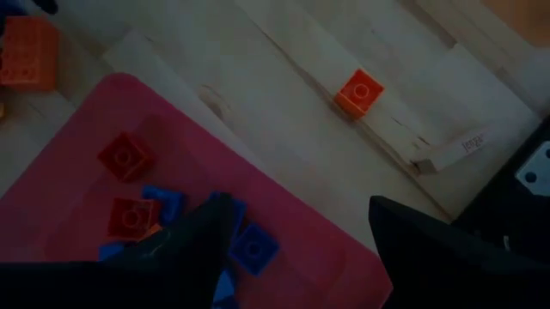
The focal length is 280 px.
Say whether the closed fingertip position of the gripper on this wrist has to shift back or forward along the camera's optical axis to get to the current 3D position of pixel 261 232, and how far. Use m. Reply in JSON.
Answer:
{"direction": "forward", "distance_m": 0.125}

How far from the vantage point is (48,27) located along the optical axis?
10.29 inches

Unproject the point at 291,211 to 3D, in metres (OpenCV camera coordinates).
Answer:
(0.013, 0.051, 0.259)

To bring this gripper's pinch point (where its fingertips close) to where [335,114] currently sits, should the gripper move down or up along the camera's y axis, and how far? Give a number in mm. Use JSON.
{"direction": "up", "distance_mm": 59}

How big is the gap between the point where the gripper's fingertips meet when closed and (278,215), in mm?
154

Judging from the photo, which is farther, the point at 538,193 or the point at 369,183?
the point at 369,183

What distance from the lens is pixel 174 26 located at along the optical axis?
0.903 feet

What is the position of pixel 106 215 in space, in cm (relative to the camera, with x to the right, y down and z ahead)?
(-15.7, 5.5, 25.3)

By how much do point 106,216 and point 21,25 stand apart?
7.49 inches

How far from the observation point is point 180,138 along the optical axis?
263mm

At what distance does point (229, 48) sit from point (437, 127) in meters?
0.22

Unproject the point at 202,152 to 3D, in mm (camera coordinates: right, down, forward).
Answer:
(-71, -4, 263)

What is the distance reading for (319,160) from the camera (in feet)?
0.87

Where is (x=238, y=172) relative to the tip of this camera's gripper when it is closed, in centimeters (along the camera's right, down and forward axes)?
(-4.7, -0.3, 15.3)

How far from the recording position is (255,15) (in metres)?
0.28

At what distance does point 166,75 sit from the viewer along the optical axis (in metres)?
0.27

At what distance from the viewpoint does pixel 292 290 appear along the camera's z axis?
9.89 inches

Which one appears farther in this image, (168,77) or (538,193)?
(168,77)

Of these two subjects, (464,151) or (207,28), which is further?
(207,28)

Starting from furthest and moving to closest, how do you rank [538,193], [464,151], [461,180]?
[461,180] → [464,151] → [538,193]

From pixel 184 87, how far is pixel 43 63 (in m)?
0.13

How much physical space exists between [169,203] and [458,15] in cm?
34.0

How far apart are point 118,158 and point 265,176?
129mm

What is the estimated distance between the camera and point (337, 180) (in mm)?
265

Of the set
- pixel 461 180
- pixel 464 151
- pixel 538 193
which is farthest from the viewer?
pixel 461 180

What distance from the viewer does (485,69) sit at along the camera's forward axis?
28.2 cm

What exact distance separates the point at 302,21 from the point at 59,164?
27.1 centimetres
